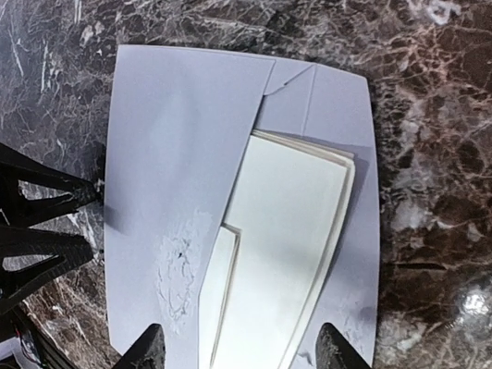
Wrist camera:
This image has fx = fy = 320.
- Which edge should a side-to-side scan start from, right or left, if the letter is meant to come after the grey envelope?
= left
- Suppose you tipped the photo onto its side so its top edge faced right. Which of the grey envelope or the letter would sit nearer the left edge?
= the letter
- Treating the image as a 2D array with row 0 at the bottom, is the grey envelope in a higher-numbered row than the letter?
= yes
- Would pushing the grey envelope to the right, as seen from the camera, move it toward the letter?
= yes
